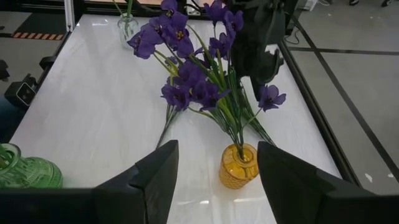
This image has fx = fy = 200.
How far apart are the fingertips and the green vase at pixel (25, 168)?
A: 918 millimetres
B: 565 millimetres
C: 348 millimetres
=> C
